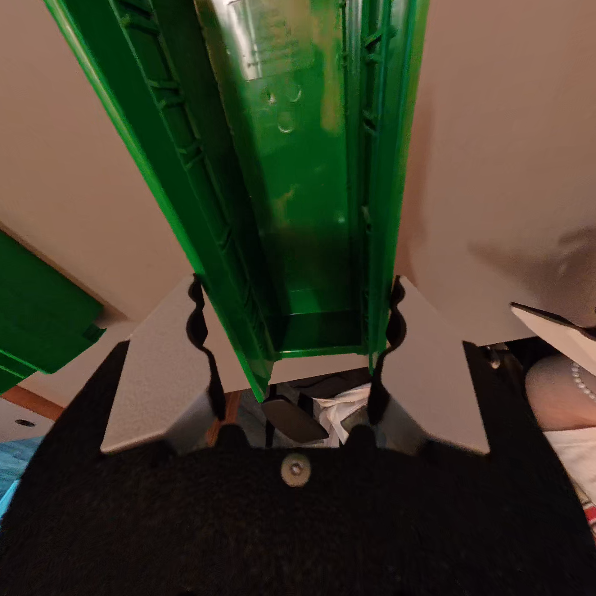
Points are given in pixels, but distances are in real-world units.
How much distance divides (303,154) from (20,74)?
214 mm

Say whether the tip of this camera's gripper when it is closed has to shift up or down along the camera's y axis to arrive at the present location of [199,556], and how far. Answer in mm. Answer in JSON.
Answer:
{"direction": "down", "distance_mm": 55}

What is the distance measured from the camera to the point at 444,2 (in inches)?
5.85

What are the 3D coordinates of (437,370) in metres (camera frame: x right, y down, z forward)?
(0.042, 0.022, 0.076)

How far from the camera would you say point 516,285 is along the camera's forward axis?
280mm

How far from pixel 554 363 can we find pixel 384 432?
0.43 metres

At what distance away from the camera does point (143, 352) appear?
0.08m

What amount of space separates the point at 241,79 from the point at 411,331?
5.98 inches

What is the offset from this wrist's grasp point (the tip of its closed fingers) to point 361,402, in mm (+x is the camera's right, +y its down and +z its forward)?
(132, 231, 365)

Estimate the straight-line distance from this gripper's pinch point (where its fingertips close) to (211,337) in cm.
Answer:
25.2

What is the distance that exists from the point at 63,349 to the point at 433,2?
41.6 cm

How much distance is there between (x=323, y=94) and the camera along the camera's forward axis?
0.13 meters

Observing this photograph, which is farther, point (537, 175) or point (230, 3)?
point (537, 175)

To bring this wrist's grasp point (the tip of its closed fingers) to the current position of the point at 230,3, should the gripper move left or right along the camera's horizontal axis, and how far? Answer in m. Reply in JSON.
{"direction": "left", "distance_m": 0.031}

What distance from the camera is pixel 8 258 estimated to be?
0.25m

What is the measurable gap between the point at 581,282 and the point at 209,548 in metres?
0.40

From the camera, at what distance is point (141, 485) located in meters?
0.05

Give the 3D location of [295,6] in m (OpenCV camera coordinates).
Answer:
(-0.001, -0.133, 0.114)

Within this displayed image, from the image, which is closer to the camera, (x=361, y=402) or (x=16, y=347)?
(x=16, y=347)

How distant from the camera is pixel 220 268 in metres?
0.14

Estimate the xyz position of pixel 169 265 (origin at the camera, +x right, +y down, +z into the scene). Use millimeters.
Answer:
(-143, -36, 280)

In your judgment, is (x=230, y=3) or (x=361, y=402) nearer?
(x=230, y=3)

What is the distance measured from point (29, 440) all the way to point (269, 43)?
431.2cm

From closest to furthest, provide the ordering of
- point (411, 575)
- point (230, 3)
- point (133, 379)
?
point (411, 575)
point (133, 379)
point (230, 3)

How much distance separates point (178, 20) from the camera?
0.11 meters

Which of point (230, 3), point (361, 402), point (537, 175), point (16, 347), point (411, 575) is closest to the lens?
point (411, 575)

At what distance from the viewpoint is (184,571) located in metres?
0.04
